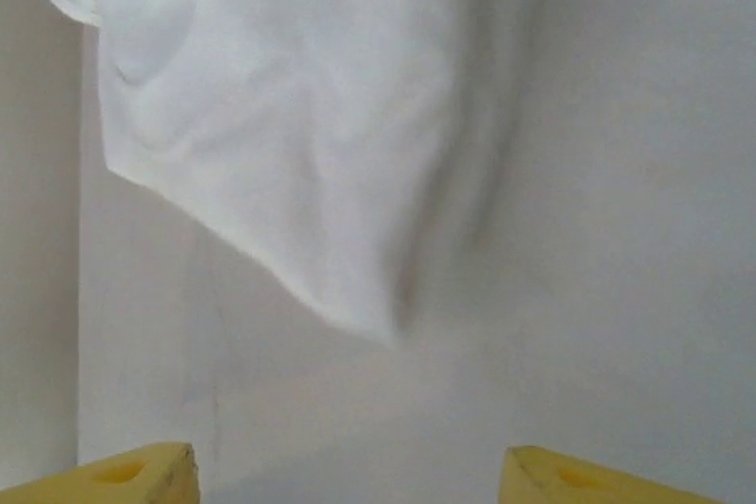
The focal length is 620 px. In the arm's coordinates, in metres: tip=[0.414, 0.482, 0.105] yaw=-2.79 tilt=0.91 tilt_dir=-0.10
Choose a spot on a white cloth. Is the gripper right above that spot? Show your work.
White cloth: pixel (352, 153)
Where the gripper would land: (605, 370)
Offset right in the image ≈ -0.046 m
Offset up in the image ≈ 0.051 m
Image right, in the arm's axes = (cos(yaw), sin(yaw)) = (cos(-2.79), sin(-2.79)) = (-0.939, -0.344)
Image up, in the arm's axes = (-sin(yaw), cos(yaw)) = (0.344, -0.939)
Move = offset right × image right + offset up × image up = -0.046 × (-0.939, -0.344) + 0.051 × (0.344, -0.939) = (0.061, -0.032) m
Target = tip + move = (0.414, 0.482) + (0.061, -0.032) = (0.475, 0.450) m
Distance to move = √(0.061² + (-0.032)²) = 0.069 m
Lined up (within 0.02 m)? 0.069 ≥ 0.02, so no
